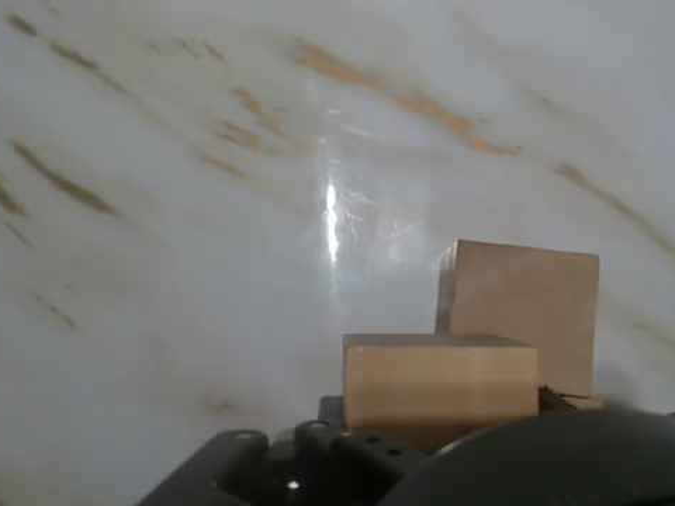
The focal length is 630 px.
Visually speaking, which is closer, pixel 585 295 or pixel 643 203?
pixel 585 295

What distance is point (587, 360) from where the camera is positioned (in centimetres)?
25.9

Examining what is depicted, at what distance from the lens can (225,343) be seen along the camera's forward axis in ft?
1.07

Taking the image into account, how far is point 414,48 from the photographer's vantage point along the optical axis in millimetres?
337

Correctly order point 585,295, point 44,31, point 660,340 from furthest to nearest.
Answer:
point 44,31, point 660,340, point 585,295

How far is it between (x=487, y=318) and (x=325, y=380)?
0.318 feet

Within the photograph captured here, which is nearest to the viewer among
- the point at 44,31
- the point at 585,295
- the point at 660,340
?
the point at 585,295

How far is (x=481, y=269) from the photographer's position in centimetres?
26.5

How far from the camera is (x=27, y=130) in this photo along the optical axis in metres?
0.34

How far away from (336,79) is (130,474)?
0.23m

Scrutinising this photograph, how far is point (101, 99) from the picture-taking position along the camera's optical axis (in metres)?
0.34

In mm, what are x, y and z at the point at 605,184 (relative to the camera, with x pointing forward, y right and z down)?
(327, 136, -35)

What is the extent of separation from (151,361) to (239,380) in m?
0.05

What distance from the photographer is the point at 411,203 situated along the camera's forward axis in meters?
0.33

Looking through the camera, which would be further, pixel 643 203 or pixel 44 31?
pixel 44 31

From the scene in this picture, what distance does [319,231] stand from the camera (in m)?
0.33

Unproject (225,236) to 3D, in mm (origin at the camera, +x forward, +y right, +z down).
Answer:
(331, -58, -8)

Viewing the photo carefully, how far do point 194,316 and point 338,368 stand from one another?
0.08 meters

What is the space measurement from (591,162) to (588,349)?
11.3 centimetres

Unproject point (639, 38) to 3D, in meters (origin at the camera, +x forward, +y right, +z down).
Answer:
(0.333, 0.156, -0.111)

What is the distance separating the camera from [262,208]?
33.2cm

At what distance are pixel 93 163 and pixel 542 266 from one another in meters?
0.23

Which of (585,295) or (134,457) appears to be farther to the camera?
(134,457)
